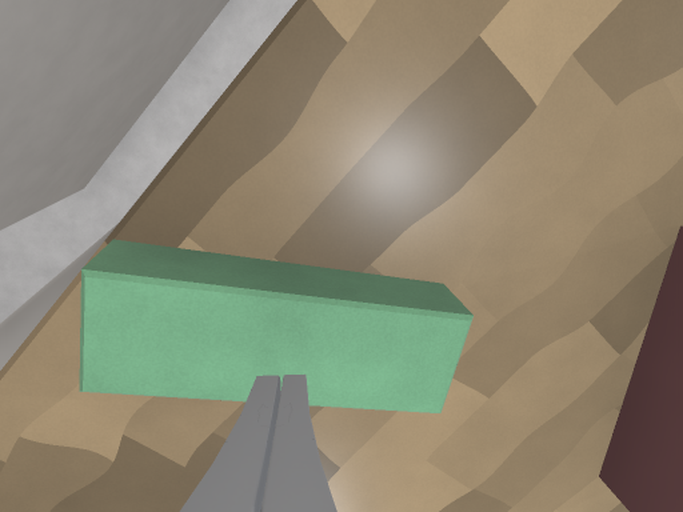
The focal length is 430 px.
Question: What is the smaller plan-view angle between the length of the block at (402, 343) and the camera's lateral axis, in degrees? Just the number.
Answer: 12

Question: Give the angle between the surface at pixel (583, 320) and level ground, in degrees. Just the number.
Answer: 0

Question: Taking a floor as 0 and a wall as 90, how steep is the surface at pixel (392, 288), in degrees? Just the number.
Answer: 90

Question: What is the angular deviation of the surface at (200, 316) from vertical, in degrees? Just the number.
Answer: 90

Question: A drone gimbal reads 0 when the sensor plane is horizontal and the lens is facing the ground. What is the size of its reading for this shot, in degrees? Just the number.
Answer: 22

